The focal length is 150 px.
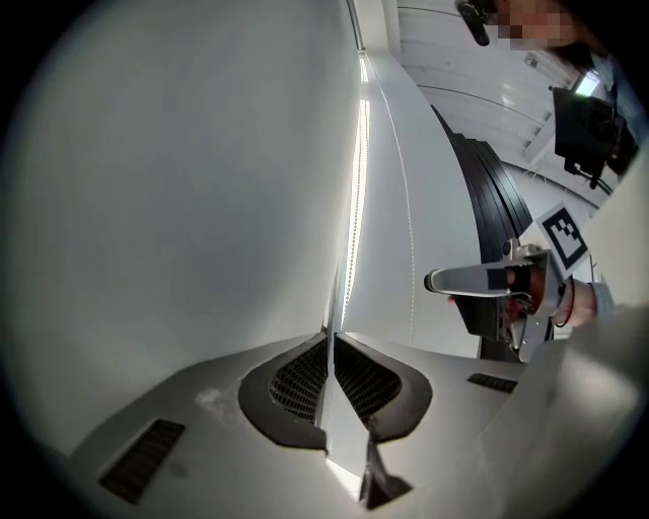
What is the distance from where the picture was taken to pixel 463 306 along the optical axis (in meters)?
0.146
